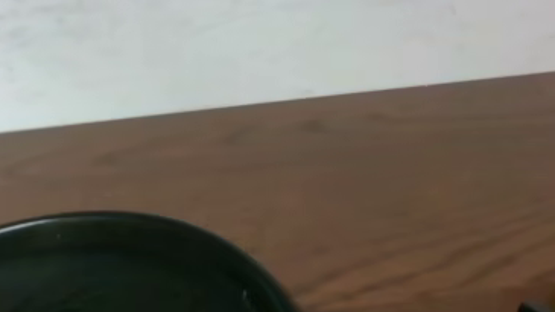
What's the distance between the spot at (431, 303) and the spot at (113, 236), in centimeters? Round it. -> I'd say 24 centimeters.
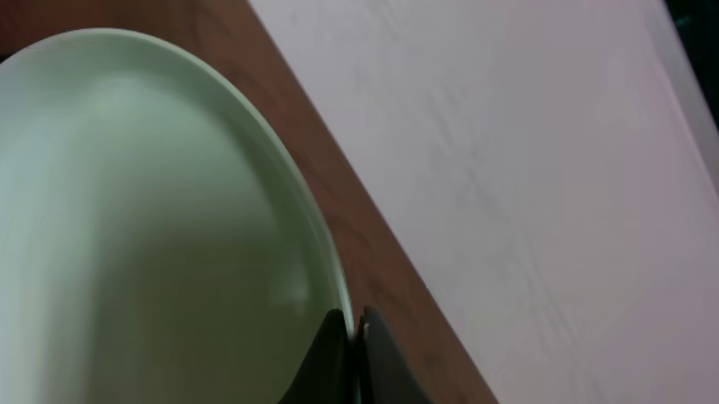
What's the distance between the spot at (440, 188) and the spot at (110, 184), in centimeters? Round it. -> I'd say 44 centimeters.
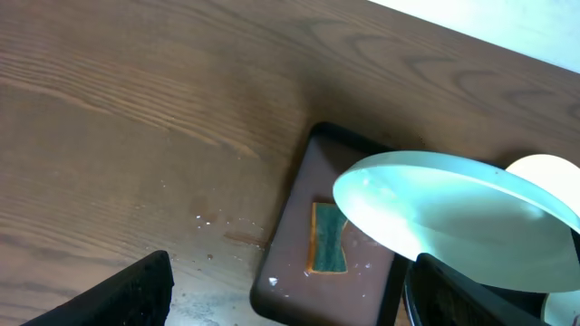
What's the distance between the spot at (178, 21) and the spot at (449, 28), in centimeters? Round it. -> I'd say 49 centimeters.
